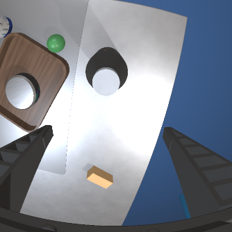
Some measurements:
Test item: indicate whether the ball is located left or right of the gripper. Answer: Left
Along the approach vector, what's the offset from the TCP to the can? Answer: Approx. 20.9 centimetres
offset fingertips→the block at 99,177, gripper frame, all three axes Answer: Left: 3.1 centimetres, down: 29.1 centimetres, forward: 22.2 centimetres
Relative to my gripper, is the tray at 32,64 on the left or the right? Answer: Left
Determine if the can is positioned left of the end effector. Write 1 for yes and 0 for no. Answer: 1
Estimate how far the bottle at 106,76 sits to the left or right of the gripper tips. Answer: Left: 0.3 centimetres
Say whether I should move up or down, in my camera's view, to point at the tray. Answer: Up
